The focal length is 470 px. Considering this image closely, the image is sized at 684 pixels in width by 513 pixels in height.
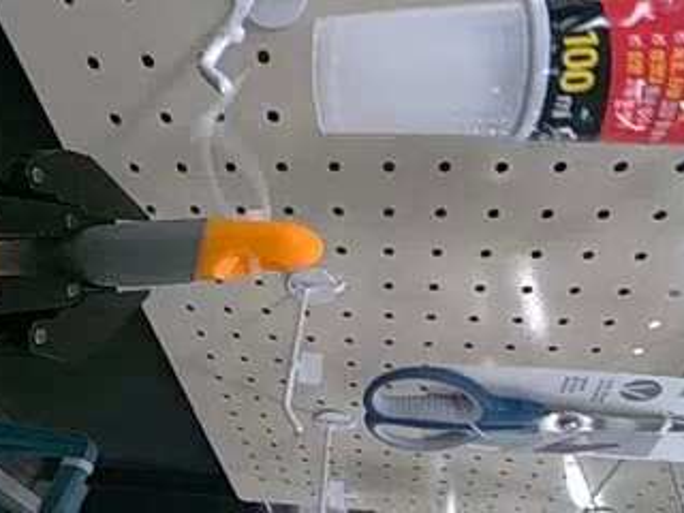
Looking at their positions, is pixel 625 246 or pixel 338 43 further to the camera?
pixel 625 246

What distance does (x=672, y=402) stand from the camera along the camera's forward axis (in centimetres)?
21.6

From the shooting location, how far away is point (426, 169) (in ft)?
0.801

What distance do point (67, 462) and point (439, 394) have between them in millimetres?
224

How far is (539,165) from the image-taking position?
0.236 m

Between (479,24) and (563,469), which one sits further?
(563,469)

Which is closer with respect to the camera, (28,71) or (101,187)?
(101,187)

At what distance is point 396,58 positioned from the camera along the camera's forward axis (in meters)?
0.116

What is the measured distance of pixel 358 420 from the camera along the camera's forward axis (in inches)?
16.47

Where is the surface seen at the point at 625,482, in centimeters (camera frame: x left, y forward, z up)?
(-27.5, 44.7, -22.0)

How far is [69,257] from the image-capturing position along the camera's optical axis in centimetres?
11.7

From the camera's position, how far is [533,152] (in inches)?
9.12

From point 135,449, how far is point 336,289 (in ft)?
1.370

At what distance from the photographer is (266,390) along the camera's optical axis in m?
0.399

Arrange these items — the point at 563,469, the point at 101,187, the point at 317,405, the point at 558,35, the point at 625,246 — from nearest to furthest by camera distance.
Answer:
the point at 558,35 → the point at 101,187 → the point at 625,246 → the point at 317,405 → the point at 563,469

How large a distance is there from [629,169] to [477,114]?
0.517 feet

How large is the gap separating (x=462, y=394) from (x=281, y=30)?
194 millimetres

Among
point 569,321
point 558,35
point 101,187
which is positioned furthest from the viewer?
point 569,321

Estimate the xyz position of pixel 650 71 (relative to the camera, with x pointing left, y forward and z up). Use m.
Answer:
(-0.071, 0.107, 0.043)

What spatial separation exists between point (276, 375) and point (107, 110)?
0.235 metres

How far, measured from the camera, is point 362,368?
365 millimetres

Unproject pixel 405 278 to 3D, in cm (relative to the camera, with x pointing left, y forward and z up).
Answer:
(-4.0, 29.7, -1.4)

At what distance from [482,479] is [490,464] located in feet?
0.113
